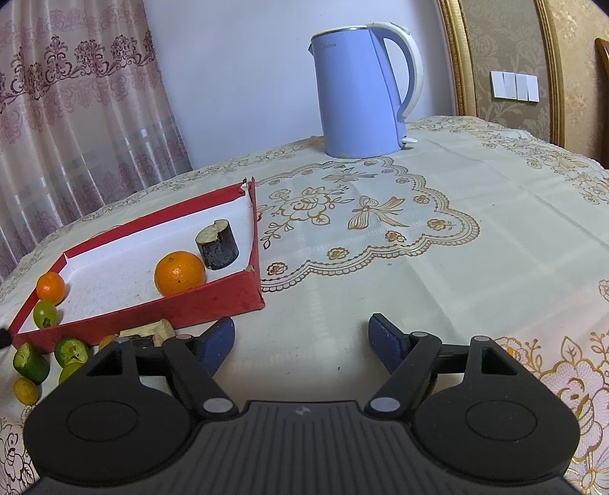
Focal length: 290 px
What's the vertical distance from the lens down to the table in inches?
5.3
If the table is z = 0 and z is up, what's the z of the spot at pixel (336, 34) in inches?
8.3
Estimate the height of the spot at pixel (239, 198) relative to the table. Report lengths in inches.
0.7
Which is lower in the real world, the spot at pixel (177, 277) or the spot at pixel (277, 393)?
spot at pixel (277, 393)
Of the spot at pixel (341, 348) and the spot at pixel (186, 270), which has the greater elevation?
spot at pixel (186, 270)
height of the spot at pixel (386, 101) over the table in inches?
3.4
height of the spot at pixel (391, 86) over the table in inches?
4.3
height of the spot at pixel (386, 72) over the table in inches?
5.3
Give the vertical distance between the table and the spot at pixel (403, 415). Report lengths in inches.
2.8
